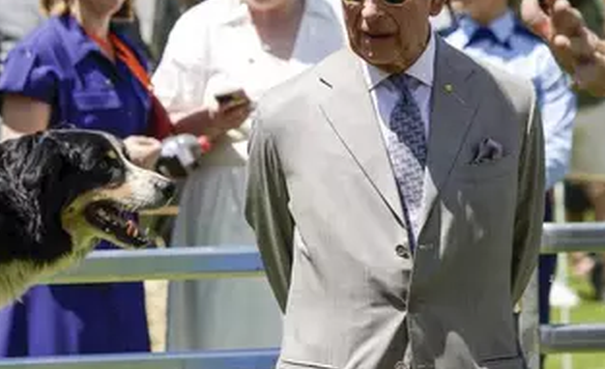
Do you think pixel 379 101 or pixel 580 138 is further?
pixel 580 138

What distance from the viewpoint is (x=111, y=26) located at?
539 inches

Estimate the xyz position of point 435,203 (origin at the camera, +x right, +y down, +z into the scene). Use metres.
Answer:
(0.30, 0.04, 8.85)

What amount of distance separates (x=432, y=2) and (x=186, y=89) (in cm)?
456

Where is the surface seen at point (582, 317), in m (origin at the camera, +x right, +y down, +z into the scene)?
(1.77, 0.84, 24.88)

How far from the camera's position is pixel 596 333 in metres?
12.4

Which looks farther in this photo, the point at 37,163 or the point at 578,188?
the point at 578,188

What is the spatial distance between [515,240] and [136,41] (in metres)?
4.65

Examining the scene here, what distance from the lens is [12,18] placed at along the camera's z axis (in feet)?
53.5

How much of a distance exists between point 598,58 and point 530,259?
97.7 inches

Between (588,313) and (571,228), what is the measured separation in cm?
1324

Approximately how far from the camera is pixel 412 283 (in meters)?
8.80

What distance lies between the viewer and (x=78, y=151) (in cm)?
1048

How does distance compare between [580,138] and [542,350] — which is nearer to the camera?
[542,350]

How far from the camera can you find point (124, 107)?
13097mm

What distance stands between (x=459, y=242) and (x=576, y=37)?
1.84m

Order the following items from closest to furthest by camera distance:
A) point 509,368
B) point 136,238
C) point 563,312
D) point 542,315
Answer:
1. point 509,368
2. point 136,238
3. point 542,315
4. point 563,312

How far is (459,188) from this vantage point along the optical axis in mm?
8910

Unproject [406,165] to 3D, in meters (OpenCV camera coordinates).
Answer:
(0.24, -0.04, 9.00)

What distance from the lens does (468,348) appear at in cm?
891

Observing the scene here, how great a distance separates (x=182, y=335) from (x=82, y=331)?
821mm

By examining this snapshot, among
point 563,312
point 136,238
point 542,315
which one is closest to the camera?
point 136,238

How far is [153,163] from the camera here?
12384 mm
